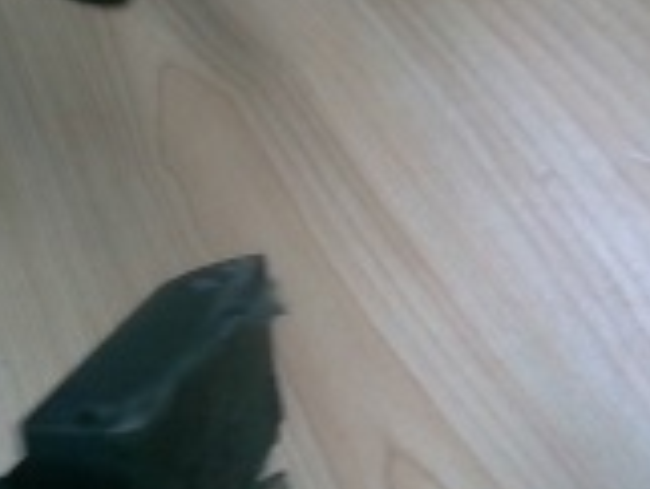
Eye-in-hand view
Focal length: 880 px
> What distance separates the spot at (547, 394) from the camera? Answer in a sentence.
In this image, the depth of the spot at (547, 394) is roughly 0.168 m.
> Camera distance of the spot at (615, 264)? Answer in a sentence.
The spot at (615, 264) sits 0.177 m from the camera.
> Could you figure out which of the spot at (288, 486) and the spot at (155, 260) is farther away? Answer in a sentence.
When the spot at (288, 486) and the spot at (155, 260) are compared by camera distance, the farther is the spot at (155, 260).
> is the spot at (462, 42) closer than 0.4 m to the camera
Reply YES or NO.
YES
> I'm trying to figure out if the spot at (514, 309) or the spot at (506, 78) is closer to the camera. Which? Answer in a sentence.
When the spot at (514, 309) and the spot at (506, 78) are compared by distance to the camera, the closer is the spot at (514, 309).
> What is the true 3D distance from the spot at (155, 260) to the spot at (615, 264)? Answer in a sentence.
Measured in 3D, the distance from the spot at (155, 260) to the spot at (615, 264) is 0.106 m.
